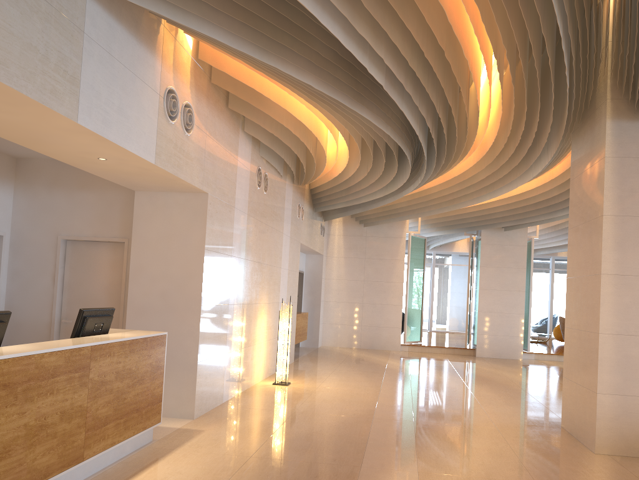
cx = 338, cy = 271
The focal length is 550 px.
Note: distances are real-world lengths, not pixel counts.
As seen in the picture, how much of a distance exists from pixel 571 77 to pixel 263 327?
5.81m

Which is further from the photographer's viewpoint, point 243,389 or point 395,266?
point 395,266

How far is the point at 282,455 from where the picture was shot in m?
5.13

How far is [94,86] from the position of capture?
4.03 m

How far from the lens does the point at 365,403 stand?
308 inches

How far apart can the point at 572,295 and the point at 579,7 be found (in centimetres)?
358

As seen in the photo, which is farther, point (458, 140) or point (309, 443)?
point (458, 140)

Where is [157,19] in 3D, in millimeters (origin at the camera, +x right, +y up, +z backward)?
(-1621, 2255, -4954)

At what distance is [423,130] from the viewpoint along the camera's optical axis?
7.22m

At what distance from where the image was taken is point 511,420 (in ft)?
23.5

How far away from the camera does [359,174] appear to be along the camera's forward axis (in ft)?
35.5

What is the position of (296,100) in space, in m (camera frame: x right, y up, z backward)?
(-0.58, 2.36, -7.63)

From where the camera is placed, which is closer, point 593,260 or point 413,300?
point 593,260

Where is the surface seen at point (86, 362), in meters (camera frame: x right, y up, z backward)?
(-1.87, -0.67, -4.10)

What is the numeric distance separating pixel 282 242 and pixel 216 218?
3668 millimetres

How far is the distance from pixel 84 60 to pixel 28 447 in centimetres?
262

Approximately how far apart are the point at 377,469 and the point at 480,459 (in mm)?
1119

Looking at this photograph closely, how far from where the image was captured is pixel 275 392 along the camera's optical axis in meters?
8.32

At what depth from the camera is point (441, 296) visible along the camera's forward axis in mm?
23036

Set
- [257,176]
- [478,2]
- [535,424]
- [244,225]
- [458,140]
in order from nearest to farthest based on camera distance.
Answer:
[478,2], [535,424], [244,225], [257,176], [458,140]

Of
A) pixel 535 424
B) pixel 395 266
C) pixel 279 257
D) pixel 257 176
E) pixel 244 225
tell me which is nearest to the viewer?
pixel 535 424

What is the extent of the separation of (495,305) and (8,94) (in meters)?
13.7

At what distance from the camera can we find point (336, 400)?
7.89 metres
